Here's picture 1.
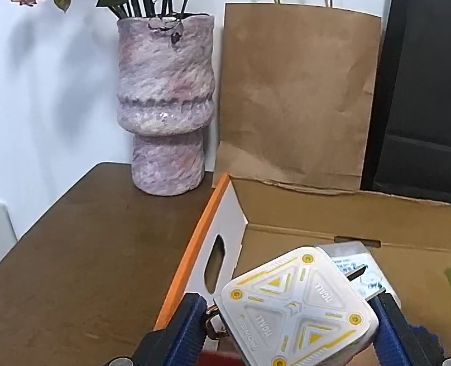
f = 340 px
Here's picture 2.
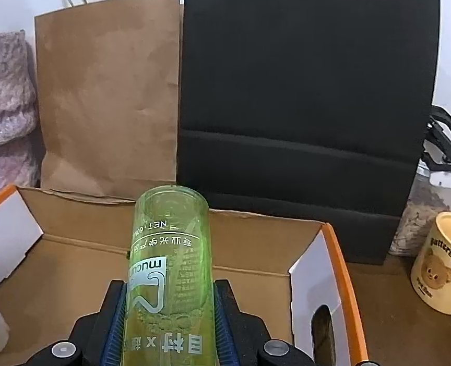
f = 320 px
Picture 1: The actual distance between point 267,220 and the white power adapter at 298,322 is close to 30.0 centimeters.
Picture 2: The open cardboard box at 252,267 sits 30.9 centimeters from the camera.
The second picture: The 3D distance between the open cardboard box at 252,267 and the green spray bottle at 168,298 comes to 22.6 centimeters.
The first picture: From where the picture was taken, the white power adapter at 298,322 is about 9.5 centimeters away.
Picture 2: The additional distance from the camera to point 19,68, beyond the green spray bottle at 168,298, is 23.3 centimeters.
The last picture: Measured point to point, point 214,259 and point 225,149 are 10.7 centimeters apart.
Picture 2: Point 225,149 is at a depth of 30.9 centimeters.
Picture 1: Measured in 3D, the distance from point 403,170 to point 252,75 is 22.5 centimeters.
